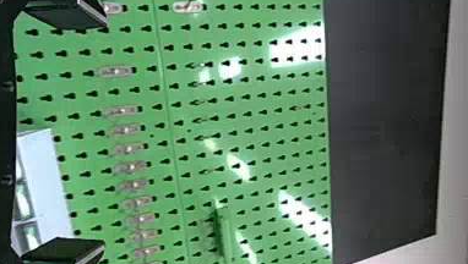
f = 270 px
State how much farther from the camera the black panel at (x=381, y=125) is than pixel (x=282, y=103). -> 202 mm
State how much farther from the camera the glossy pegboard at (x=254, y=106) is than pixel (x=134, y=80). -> 102 mm
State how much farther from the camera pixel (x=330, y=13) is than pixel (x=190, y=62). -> 161 mm
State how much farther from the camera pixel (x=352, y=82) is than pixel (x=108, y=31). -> 292 mm
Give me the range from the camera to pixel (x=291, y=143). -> 822 mm
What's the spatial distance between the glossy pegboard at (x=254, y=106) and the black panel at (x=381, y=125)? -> 553 mm
